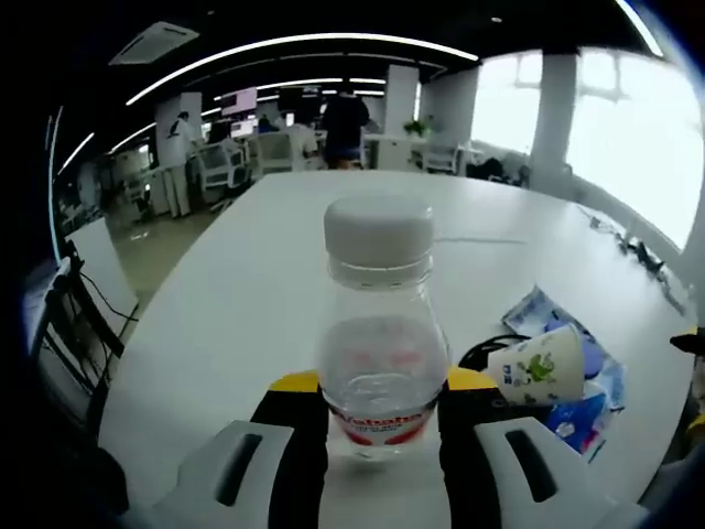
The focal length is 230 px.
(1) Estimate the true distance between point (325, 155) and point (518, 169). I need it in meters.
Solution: Just about 2.23 meters.
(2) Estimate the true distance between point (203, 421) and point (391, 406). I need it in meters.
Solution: Just about 0.20 meters.
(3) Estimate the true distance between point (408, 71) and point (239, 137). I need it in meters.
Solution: Just about 4.29 meters.
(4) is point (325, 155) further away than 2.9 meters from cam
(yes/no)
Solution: no
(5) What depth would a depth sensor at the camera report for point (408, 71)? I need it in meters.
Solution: 3.94 meters, roughly.
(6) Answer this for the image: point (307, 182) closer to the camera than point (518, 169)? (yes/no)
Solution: yes
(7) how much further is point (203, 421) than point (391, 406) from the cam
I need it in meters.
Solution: Roughly 0.06 meters.
